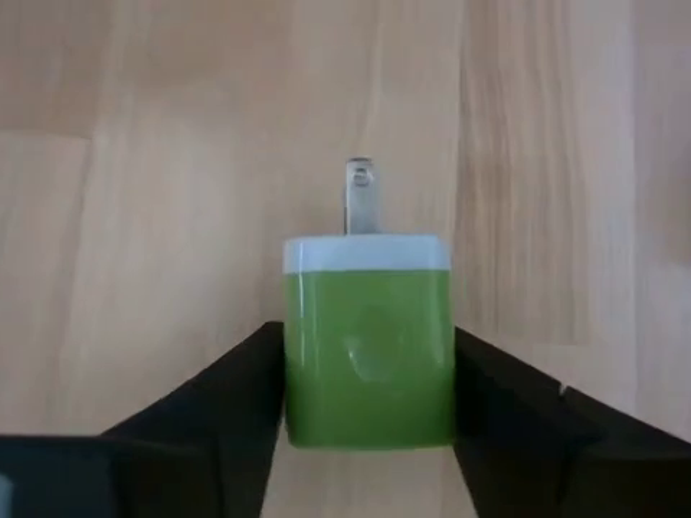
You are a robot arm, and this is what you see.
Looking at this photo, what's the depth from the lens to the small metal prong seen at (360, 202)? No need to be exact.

10 centimeters.

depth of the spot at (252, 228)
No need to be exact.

11 centimeters.

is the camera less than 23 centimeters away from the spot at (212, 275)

Yes.

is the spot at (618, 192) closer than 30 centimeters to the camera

Yes.

